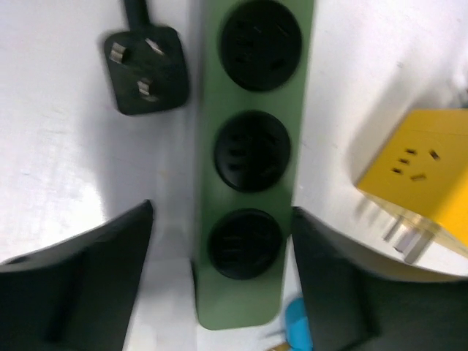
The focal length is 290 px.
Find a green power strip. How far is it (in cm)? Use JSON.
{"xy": [229, 303], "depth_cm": 14.4}
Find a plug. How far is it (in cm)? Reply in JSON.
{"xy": [145, 60], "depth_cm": 11.8}
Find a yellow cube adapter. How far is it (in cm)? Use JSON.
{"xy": [417, 178], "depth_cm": 14.2}
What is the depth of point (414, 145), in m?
0.15
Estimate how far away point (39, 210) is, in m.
0.14
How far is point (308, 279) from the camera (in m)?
0.11
